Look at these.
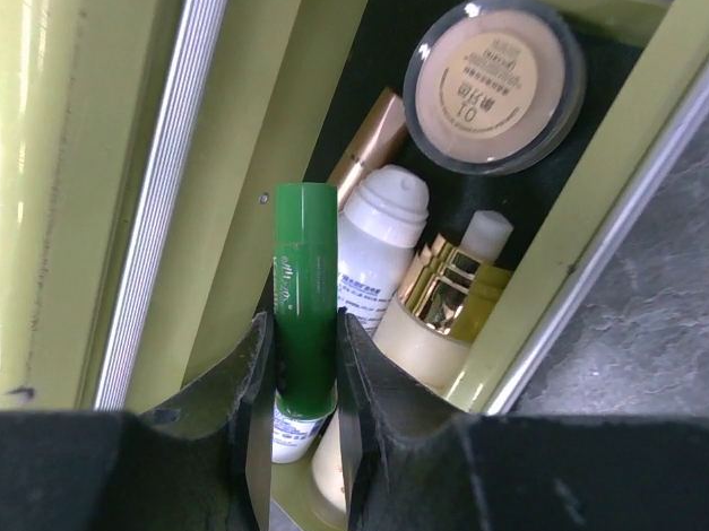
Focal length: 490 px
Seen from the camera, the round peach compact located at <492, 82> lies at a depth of 7.0 inches.
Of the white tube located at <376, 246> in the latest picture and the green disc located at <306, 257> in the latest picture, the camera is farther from the white tube.
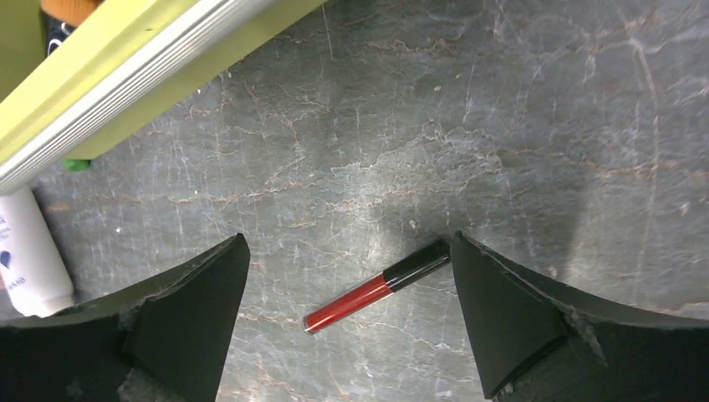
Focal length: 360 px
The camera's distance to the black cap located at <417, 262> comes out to 7.6 inches.
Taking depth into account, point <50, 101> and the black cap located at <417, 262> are 6.5 inches apart.
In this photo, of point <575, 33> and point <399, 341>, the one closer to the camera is point <575, 33>.
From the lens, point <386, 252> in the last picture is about 8.3 inches away.
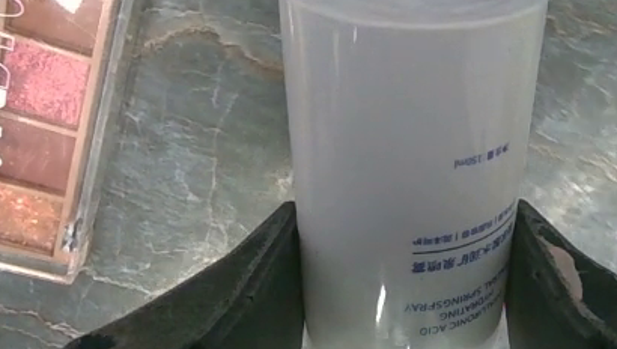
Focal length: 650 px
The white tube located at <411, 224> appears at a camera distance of 4.3 inches.
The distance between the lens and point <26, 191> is 6.5 inches.
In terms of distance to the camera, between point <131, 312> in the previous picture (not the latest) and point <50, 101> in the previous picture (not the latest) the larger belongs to point <50, 101> in the previous picture (not the latest).
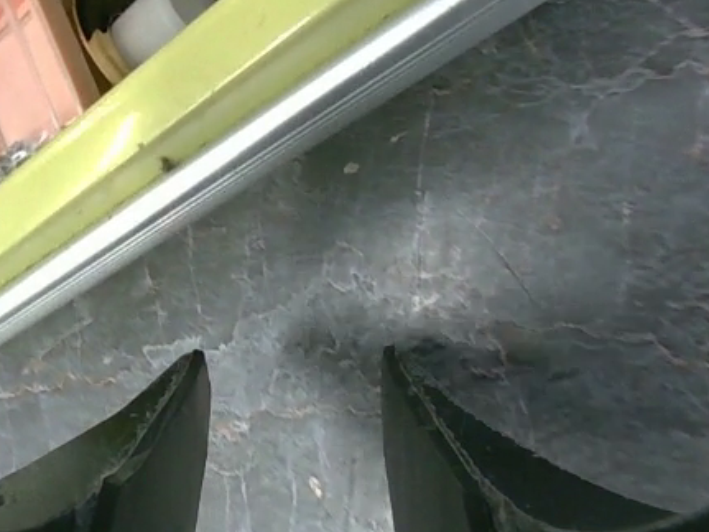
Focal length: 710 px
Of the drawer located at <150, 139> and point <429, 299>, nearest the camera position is the drawer located at <150, 139>.
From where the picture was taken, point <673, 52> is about 5.1 inches away.
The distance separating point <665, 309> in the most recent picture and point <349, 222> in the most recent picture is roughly 2.6 inches.
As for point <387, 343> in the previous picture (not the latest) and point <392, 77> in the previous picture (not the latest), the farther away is point <387, 343> in the previous picture (not the latest).
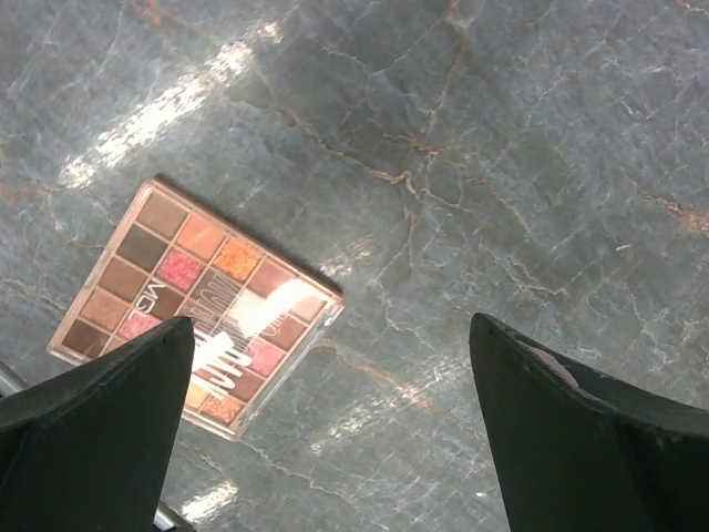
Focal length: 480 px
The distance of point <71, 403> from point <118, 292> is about 6.0 inches.
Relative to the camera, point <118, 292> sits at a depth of 8.6 inches.
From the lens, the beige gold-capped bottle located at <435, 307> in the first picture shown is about 7.4 inches away.
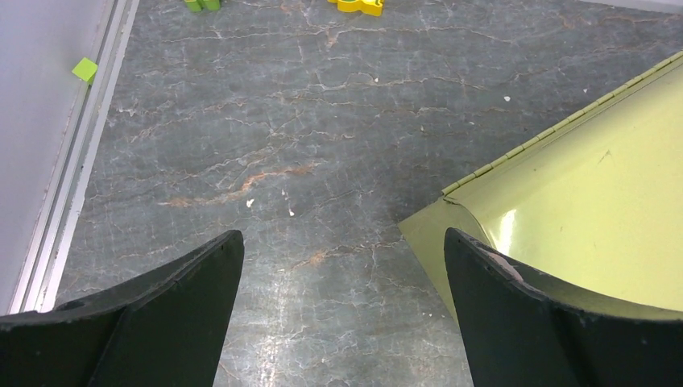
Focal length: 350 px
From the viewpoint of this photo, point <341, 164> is 15.6 inches away.
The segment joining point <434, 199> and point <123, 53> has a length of 16.0 inches.
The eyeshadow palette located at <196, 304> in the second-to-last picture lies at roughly 8.9 inches from the camera.
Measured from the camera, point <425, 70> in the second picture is 7.6 inches away.
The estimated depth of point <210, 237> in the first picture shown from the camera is 8.0 inches.
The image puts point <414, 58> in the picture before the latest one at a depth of 7.9 inches.
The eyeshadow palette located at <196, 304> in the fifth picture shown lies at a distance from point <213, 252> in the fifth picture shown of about 1.1 inches.
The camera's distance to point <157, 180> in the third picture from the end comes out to 4.1 inches.
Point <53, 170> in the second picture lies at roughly 14.1 inches from the camera.
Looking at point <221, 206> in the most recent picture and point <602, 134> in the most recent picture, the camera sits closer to point <602, 134> in the most recent picture.
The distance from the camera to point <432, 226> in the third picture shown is 4.3 inches.
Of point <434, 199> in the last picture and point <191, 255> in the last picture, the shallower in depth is point <191, 255> in the last picture.
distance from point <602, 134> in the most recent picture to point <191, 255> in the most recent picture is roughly 8.7 inches
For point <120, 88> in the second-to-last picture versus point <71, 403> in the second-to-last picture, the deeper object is point <120, 88> in the second-to-last picture.
